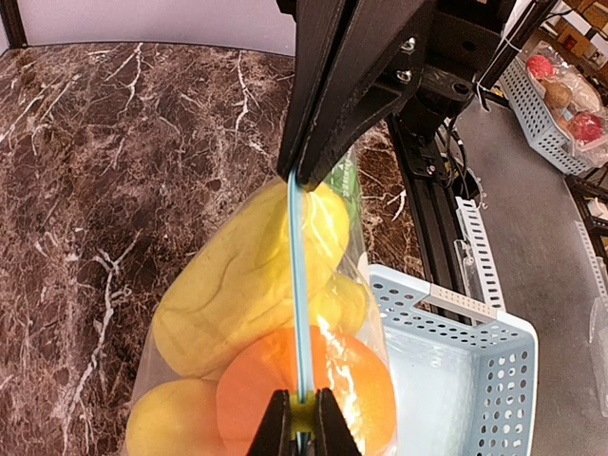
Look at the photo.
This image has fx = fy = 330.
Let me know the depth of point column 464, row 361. I'd say 30.6 cm.
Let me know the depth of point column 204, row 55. I'd say 45.7 cm.
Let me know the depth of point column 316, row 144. I'd say 10.2 cm.
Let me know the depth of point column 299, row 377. I'd say 9.0 cm.
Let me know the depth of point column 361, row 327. I'd say 12.7 cm.
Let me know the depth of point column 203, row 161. I'd say 35.7 cm.
